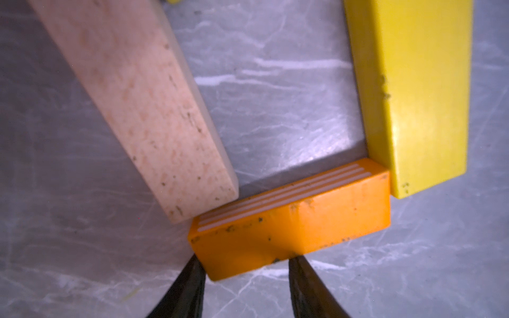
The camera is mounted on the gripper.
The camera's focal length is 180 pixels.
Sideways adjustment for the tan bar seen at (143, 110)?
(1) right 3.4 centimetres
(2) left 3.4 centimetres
2
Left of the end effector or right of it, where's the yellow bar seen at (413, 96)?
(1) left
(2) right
2
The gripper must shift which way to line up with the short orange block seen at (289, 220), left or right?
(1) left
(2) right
2
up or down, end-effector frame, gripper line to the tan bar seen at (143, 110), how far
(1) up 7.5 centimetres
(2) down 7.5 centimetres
1
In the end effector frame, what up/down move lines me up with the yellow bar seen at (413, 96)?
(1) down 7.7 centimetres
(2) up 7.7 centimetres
2
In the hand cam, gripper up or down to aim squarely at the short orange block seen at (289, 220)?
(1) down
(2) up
2
